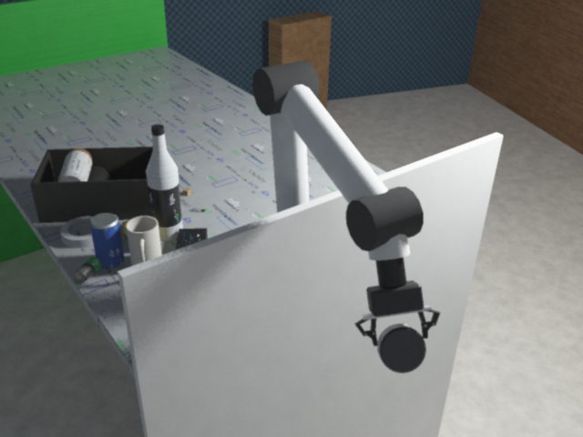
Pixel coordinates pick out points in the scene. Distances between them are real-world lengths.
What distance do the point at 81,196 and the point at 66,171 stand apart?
2.93 inches

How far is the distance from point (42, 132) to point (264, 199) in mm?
881

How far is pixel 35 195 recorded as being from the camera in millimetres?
1646

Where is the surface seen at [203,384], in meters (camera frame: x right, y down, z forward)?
(-0.183, 0.347, 1.326)

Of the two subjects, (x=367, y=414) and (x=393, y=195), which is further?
(x=367, y=414)

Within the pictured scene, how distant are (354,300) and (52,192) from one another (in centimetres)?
82.5

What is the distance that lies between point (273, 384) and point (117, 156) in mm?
804

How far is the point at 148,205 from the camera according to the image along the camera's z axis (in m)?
1.695

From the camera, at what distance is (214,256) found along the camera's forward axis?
1179 millimetres

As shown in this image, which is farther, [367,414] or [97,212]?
[367,414]

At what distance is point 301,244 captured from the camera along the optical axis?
1312 millimetres

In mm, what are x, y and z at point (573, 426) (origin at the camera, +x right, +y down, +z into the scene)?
(994, 734, 2239)

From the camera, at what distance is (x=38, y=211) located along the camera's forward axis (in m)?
1.672

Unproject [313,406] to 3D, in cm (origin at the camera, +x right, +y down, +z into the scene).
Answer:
(5.7, 48.0, 162.3)

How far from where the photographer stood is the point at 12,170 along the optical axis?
1933mm

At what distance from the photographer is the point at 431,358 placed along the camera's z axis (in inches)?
74.60

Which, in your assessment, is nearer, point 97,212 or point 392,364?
point 392,364

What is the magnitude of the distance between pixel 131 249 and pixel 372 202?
66.0 centimetres

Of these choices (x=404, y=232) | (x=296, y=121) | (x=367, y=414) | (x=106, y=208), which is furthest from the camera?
(x=367, y=414)

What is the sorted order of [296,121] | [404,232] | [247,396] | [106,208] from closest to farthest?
[404,232] < [296,121] < [247,396] < [106,208]

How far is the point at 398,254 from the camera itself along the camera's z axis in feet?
3.656

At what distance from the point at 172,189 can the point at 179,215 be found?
0.282 feet

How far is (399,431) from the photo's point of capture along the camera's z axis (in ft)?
6.527
